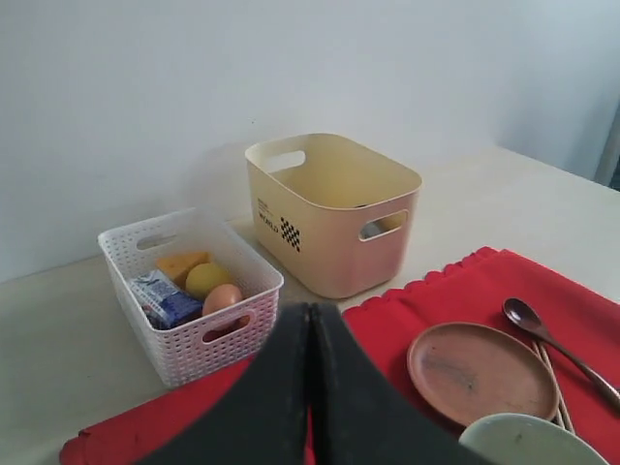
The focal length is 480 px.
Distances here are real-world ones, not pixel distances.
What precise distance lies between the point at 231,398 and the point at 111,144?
0.628 metres

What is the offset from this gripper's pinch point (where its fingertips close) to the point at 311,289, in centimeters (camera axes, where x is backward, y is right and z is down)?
(-50.3, 0.3, 7.0)

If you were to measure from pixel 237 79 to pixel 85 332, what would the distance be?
0.392m

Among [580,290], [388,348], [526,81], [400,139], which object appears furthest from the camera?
[526,81]

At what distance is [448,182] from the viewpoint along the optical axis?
0.939 m

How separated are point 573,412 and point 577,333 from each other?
125mm

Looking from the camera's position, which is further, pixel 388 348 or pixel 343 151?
pixel 343 151

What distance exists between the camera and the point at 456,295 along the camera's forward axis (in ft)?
2.060

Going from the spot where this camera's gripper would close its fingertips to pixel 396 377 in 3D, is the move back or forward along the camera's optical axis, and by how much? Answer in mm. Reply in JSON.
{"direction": "forward", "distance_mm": 385}

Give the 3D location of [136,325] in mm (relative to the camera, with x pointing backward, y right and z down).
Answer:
(-532, -190, 126)

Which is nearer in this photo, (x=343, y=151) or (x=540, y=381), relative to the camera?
(x=540, y=381)

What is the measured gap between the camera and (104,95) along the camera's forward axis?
23.89 inches

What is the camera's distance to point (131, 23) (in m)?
0.586

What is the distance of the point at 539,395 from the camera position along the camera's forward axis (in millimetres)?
481

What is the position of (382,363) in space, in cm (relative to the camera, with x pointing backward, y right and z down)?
(-52.2, 8.1, 16.7)

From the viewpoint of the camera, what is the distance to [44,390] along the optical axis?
48.9 cm

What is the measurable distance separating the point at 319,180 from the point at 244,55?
0.755 feet

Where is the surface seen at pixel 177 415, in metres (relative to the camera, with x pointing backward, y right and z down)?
(-0.451, -0.122, 0.191)

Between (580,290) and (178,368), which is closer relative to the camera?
(178,368)

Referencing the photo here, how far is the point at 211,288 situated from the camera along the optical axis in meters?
0.559

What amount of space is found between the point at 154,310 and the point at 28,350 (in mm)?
151

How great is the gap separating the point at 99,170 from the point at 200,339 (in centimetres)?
30.6

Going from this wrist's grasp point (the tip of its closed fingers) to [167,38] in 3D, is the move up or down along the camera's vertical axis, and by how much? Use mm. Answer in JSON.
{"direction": "up", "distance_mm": 253}

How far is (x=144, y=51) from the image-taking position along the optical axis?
0.609m

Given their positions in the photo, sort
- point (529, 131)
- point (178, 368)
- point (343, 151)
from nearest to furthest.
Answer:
point (178, 368) → point (343, 151) → point (529, 131)

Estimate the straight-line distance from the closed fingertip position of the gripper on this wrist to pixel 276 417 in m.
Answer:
0.050

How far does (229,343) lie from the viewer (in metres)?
0.499
